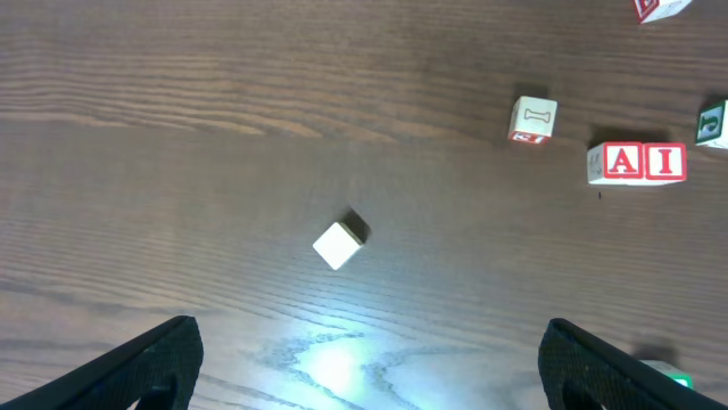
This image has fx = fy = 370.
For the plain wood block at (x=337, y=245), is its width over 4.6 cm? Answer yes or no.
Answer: No.
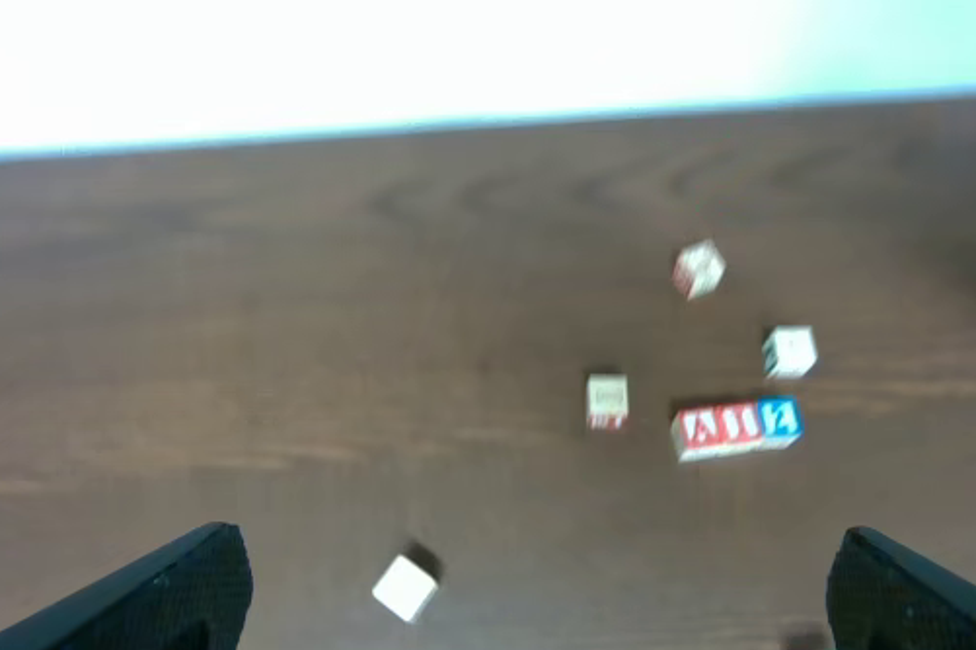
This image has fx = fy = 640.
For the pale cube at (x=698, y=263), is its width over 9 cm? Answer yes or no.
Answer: No.
